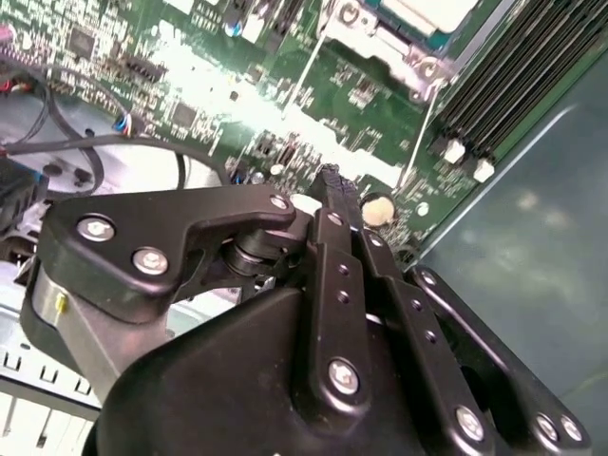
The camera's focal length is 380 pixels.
Which has the larger depth value, the surface at (x=490, y=375) or the surface at (x=199, y=301)?
Answer: The surface at (x=199, y=301).
Which has the larger depth value, the surface at (x=98, y=312) or the surface at (x=300, y=149)?
Answer: The surface at (x=300, y=149).
Which has the larger depth value, the surface at (x=48, y=19) or the surface at (x=126, y=336)?
Answer: The surface at (x=48, y=19).
Give the depth of the surface at (x=473, y=239) relative to the camera. Roughly is fine. Spell it out.
Answer: Twenty-two centimetres.
